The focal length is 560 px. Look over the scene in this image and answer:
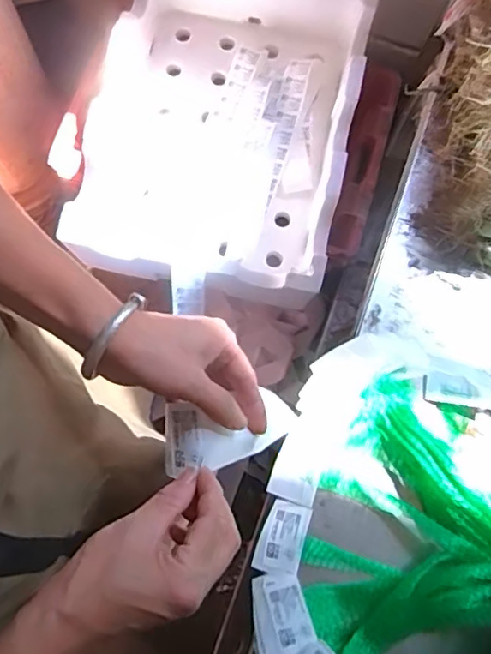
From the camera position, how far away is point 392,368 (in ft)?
1.589

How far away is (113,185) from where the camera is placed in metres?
1.069

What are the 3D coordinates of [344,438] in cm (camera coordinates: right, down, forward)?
(8.4, 9.4, 48.1)

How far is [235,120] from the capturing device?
1107 millimetres

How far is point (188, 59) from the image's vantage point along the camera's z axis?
113.9 centimetres

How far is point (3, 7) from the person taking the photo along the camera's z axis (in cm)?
102.5

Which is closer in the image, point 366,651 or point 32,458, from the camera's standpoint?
point 32,458

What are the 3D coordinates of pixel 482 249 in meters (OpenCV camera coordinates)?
(0.213, -0.071, 0.513)

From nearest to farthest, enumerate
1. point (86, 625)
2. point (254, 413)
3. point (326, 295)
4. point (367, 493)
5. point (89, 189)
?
1. point (86, 625)
2. point (254, 413)
3. point (367, 493)
4. point (89, 189)
5. point (326, 295)

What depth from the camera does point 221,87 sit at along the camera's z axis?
111.5cm

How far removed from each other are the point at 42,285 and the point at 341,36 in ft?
3.219

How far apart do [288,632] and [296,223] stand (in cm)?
76.0

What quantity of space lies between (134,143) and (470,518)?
0.933 m

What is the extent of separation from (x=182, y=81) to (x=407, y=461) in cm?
94.5

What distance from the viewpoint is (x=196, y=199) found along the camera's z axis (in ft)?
3.577

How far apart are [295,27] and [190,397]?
1.011m

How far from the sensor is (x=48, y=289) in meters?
0.343

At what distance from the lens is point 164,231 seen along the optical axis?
3.512 ft

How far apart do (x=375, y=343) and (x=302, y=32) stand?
86.8 cm

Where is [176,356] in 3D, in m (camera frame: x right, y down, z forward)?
(-0.043, 0.018, 0.350)

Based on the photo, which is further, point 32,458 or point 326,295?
point 326,295

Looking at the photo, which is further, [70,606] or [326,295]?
[326,295]

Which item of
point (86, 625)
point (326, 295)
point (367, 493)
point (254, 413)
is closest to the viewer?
point (86, 625)
